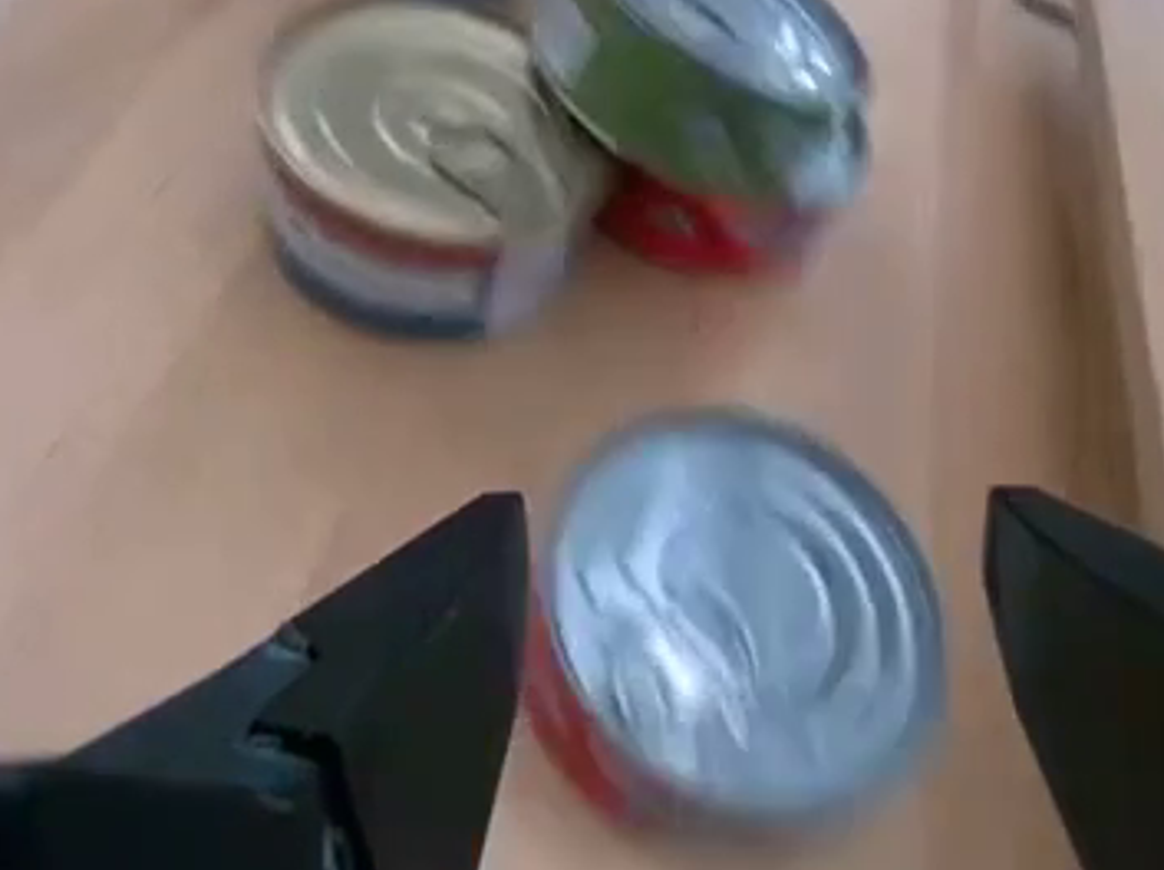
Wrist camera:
open gripper how much for the blue-and-red salmon can located at (433, 169) in centimetres? Digits only.
7.8

Work out how far the blue-and-red salmon can located at (433, 169) is from the tin located at (733, 631). Use centimetres. Digits only.
12.4

